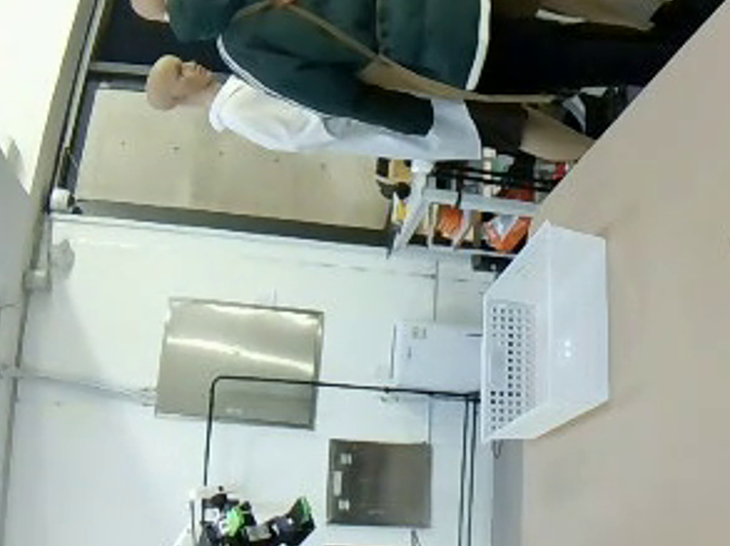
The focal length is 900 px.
### the depth at the basket at (549, 330) (feet)? Digits only.
3.7

### What's the camera depth reading for point (661, 83) (feet)? Digits only.
2.9

### What's the distance from my viewpoint to point (143, 422) (feet)? Digits only.
13.4

### Quick one: depth of point (232, 86) (feet)? Digits only.
8.0

### How much more distant from the viewpoint is point (382, 415) than point (222, 33) (feet)? Digits only.
7.2

### Does point (195, 420) lie beyond 20 feet of the camera? Return a boolean.
False

